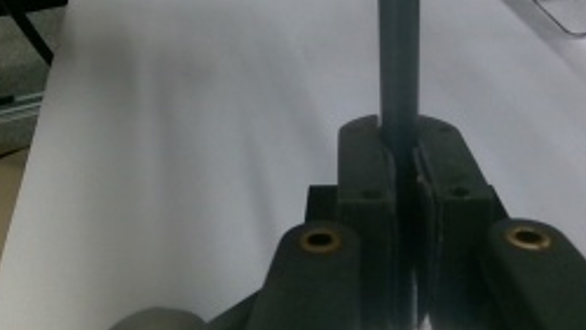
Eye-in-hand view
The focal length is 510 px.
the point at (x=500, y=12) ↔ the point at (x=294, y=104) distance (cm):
15.0
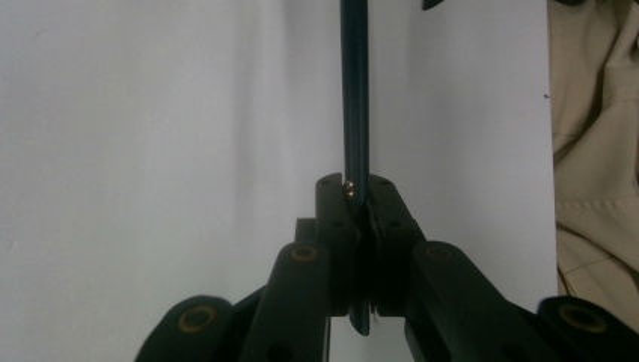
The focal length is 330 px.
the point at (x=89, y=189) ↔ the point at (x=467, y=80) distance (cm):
18.7
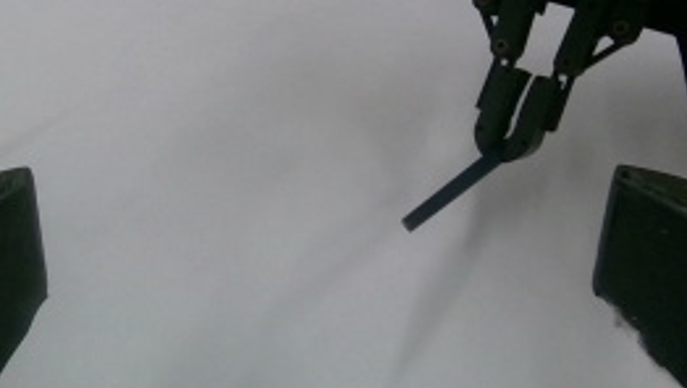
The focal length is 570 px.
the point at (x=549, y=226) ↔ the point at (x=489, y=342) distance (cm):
9.0
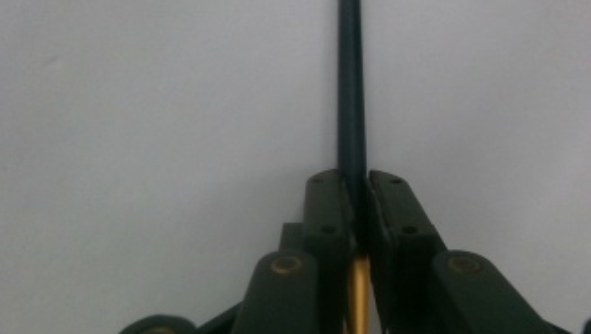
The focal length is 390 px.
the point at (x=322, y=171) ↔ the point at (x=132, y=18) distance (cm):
6.7
